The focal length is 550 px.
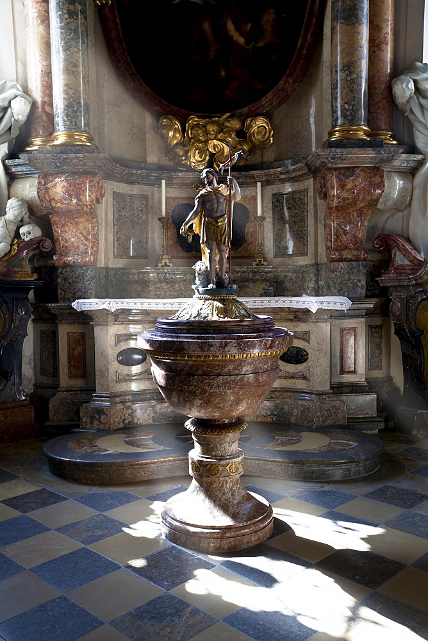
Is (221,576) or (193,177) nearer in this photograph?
(221,576)

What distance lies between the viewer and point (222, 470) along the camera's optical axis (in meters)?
3.10

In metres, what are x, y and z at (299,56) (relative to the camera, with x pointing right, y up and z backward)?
(0.91, 2.80, -5.84)

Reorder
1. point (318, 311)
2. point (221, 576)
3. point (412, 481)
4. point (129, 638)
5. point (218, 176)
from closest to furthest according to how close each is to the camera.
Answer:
point (129, 638), point (221, 576), point (412, 481), point (318, 311), point (218, 176)

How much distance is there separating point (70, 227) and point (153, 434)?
218cm

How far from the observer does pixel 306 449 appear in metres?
4.24

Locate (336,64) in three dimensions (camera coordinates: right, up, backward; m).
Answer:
(1.19, 2.48, -5.33)

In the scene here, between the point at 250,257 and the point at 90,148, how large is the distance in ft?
6.62

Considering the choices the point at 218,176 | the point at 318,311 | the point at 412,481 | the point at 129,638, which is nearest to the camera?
the point at 129,638

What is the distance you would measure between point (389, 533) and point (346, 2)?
4.75 metres

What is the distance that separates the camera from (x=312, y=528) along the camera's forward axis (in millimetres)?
3203

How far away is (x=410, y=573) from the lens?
2672 mm

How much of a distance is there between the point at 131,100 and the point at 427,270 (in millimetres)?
3641

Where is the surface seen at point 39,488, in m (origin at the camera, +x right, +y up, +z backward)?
(-1.24, -1.19, -3.90)

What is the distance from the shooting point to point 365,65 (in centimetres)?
530

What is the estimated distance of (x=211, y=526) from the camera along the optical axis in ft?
9.68

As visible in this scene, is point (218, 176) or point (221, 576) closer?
point (221, 576)

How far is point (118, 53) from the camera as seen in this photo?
5.90 metres

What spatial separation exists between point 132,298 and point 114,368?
944 mm

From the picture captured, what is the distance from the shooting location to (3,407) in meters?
5.17

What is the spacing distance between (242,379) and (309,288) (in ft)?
9.72

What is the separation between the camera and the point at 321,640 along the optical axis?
2.14 metres
